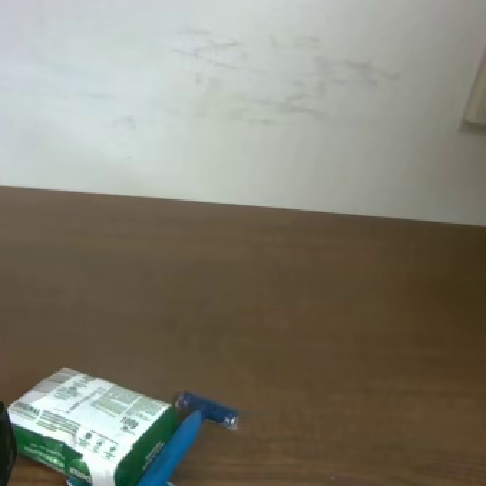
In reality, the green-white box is 5 cm wide.
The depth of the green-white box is 25 cm.
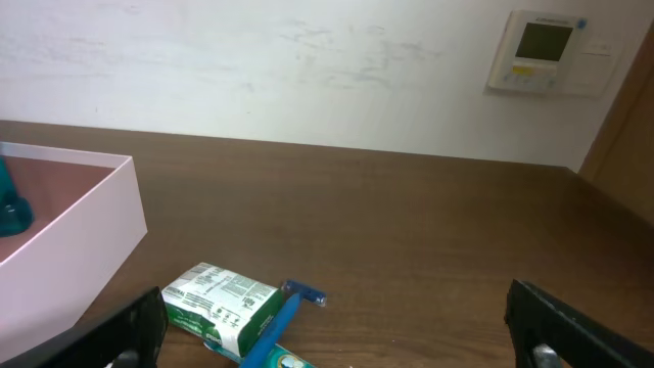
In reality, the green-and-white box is 5 cm wide.
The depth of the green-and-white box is 25 cm.
